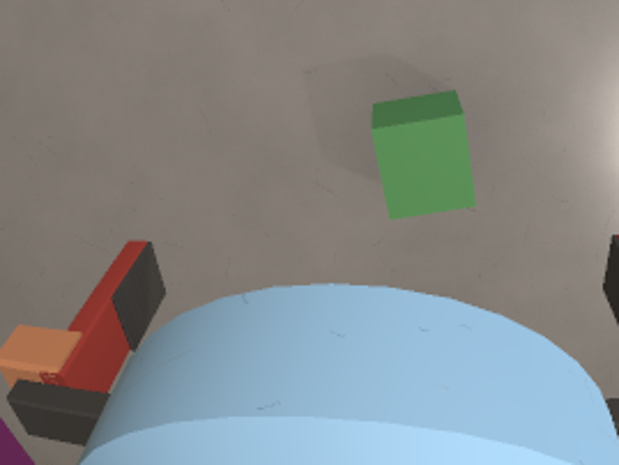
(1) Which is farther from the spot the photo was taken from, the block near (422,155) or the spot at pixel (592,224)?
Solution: The spot at pixel (592,224).
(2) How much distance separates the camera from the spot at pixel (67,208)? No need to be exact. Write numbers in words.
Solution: Twenty-seven centimetres.
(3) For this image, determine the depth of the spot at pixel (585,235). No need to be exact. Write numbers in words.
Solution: Twenty-four centimetres.
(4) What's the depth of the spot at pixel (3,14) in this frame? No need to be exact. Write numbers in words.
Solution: Twenty-two centimetres.
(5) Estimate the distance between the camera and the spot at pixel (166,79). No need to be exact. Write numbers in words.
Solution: Twenty-three centimetres.
